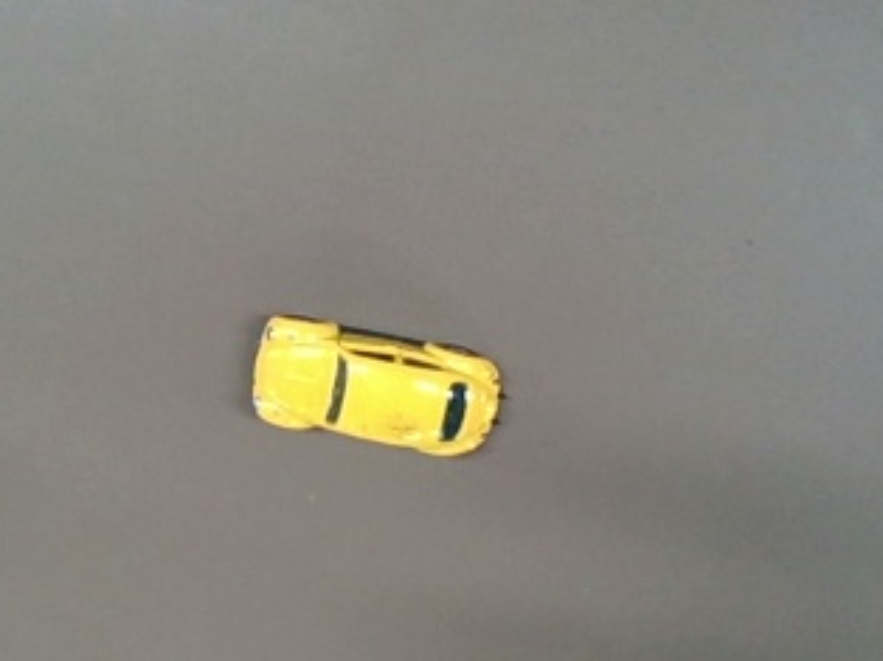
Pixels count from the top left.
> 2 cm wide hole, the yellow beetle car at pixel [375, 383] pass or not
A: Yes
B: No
B
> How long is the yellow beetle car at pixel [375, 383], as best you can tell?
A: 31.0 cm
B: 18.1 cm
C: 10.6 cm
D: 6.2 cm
C
